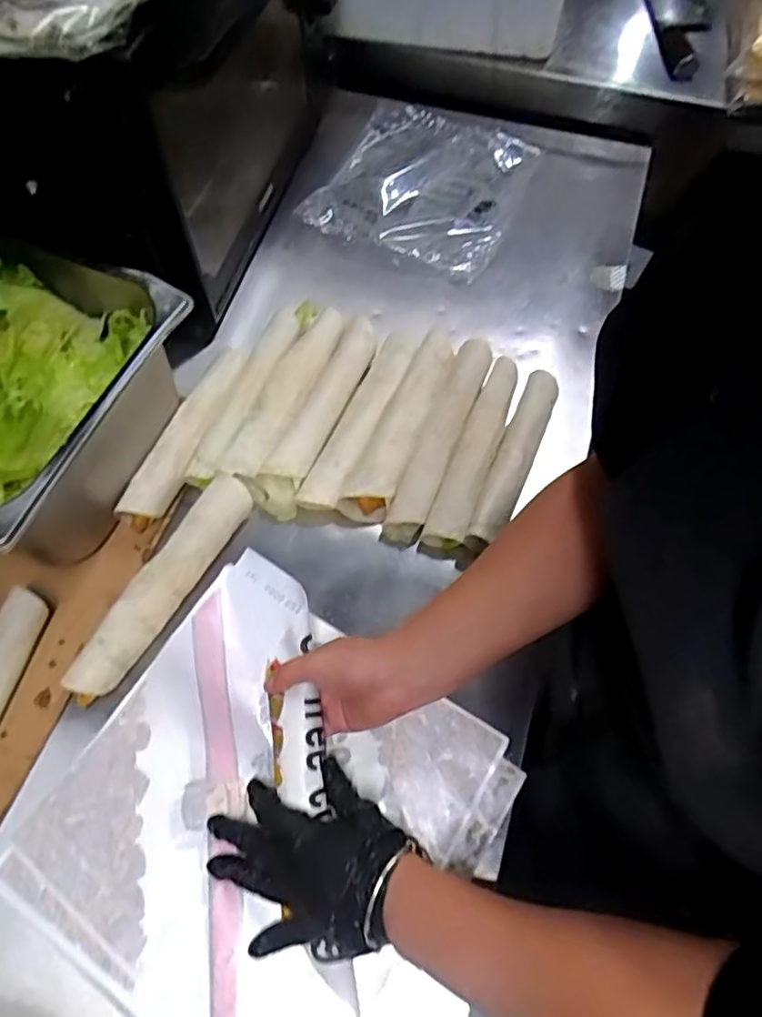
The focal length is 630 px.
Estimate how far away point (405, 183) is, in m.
0.80
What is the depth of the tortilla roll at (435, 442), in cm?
61.7
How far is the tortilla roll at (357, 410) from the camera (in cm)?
64.5
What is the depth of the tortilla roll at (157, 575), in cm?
56.1
